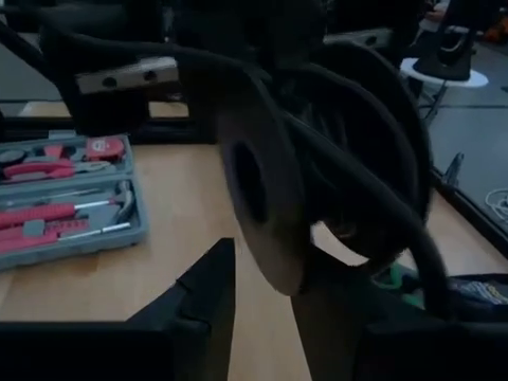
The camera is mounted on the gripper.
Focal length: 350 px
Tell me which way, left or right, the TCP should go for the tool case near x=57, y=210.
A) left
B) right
A
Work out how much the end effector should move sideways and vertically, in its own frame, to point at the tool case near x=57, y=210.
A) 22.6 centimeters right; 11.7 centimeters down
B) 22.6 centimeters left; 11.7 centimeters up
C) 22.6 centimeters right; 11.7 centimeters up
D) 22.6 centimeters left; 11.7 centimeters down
D
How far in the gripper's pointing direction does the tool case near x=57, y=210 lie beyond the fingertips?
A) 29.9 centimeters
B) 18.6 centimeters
A
